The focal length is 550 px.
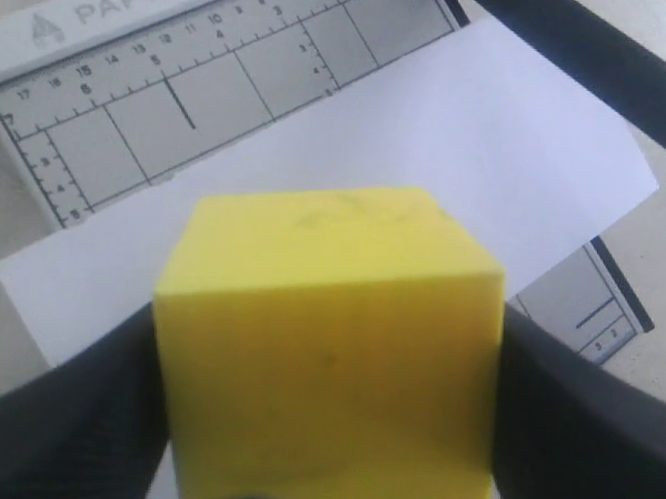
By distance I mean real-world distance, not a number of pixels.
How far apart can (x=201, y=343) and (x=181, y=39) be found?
0.15 metres

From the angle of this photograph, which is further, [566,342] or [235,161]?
[566,342]

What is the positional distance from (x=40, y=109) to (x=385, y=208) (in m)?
0.13

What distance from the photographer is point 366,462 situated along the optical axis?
106 millimetres

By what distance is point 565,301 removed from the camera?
22.9 cm

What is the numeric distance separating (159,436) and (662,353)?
0.26 meters

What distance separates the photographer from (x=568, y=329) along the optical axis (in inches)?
8.92

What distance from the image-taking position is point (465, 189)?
0.730 ft

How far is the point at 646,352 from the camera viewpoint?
0.899ft

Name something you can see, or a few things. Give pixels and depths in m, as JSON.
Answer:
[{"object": "cube", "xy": [330, 345], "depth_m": 0.098}]

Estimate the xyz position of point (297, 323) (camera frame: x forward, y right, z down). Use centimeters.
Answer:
(9.6, -0.6, 1.3)

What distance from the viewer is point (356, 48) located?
220 millimetres

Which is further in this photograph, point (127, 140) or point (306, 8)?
point (306, 8)

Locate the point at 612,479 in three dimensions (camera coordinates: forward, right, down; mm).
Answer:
(70, 35, 29)

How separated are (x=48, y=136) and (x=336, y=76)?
107 millimetres

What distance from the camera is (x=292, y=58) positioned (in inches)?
8.35

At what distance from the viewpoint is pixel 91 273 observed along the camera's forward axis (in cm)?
18.5

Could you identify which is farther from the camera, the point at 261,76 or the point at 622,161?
the point at 622,161
